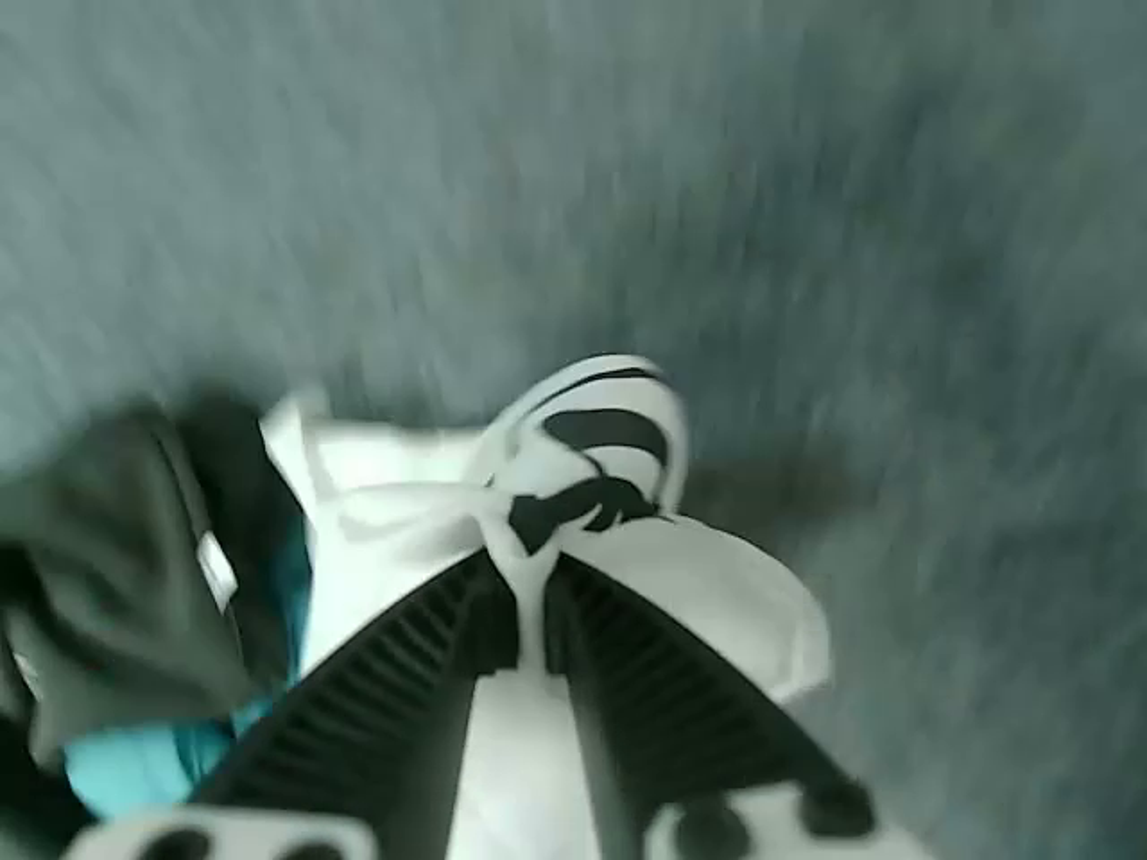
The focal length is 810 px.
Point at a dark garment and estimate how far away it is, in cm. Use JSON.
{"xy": [117, 636], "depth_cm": 25.1}
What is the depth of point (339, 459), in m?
0.285
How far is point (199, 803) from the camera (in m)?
0.078
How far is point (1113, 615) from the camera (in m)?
0.240
